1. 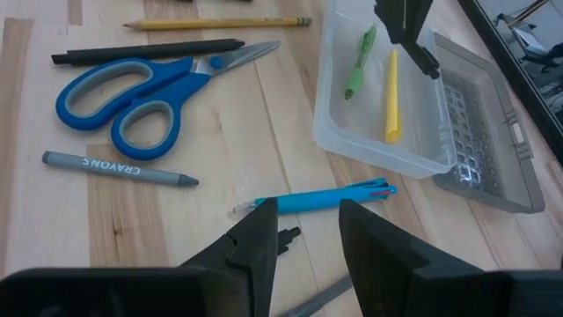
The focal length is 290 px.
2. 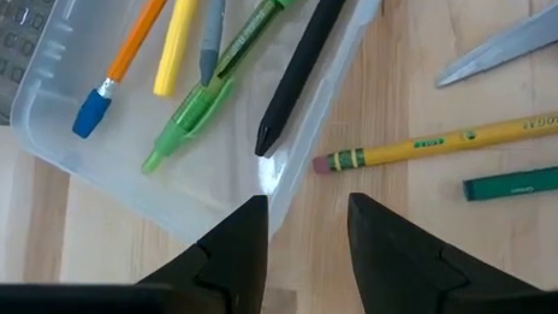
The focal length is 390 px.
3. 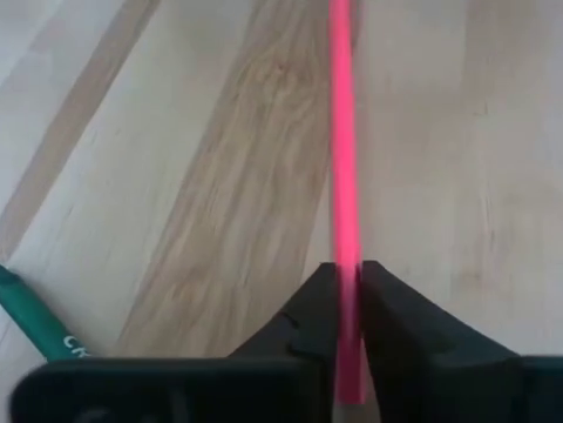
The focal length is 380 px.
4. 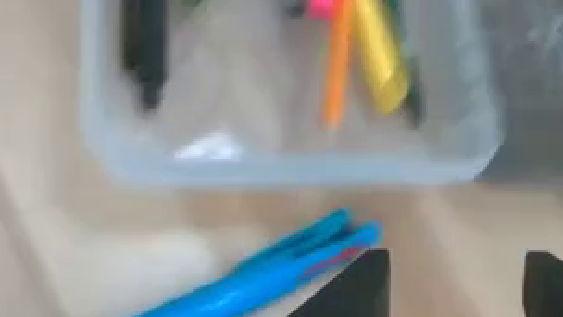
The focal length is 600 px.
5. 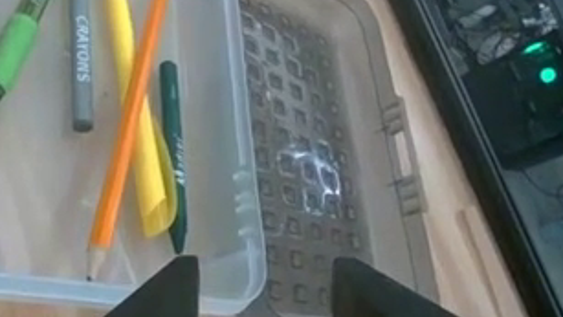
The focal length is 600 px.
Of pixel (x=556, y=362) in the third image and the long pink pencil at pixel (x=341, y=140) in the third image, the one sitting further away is the long pink pencil at pixel (x=341, y=140) in the third image.
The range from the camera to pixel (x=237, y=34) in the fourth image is 22 centimeters.
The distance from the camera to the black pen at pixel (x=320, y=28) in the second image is 16 centimeters.
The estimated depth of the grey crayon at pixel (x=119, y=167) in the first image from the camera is 17 centimeters.
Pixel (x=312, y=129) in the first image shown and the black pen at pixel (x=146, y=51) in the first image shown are 14 centimeters apart.
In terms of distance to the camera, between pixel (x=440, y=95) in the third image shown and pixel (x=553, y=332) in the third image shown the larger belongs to pixel (x=440, y=95) in the third image shown.
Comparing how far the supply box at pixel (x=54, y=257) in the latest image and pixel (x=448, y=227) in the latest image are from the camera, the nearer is the supply box at pixel (x=54, y=257) in the latest image.
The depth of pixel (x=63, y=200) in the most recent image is 21 centimeters.
